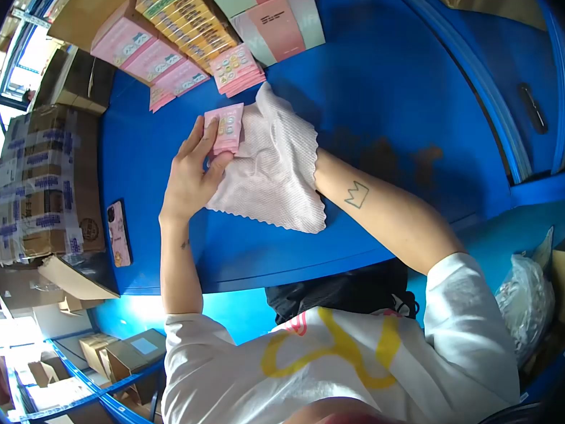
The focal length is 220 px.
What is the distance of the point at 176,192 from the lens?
10.68 inches

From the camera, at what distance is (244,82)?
325mm

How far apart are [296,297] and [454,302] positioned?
16.45 inches

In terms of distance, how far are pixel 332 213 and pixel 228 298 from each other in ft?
4.669

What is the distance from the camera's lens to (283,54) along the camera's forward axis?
319mm

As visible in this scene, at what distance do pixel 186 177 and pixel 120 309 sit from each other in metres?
2.722

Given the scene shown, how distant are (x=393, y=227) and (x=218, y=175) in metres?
0.239

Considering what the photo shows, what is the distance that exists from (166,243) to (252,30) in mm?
349

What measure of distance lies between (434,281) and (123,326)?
2.745 meters

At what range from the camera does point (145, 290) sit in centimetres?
43.9

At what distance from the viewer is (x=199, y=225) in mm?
376

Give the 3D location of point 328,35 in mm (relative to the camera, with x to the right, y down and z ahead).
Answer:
(96, -336, 319)

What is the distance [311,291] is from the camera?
523 mm

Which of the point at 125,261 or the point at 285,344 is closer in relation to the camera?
the point at 285,344

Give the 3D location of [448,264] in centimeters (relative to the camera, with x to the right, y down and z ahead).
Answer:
(18.9, 6.2, 19.5)

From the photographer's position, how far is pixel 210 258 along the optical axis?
1.238ft

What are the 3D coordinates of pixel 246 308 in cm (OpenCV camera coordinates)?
(-24.0, 66.9, 140.8)

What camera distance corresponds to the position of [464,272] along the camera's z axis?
17.4 cm

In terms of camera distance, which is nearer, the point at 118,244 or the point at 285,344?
the point at 285,344

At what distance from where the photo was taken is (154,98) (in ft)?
1.324
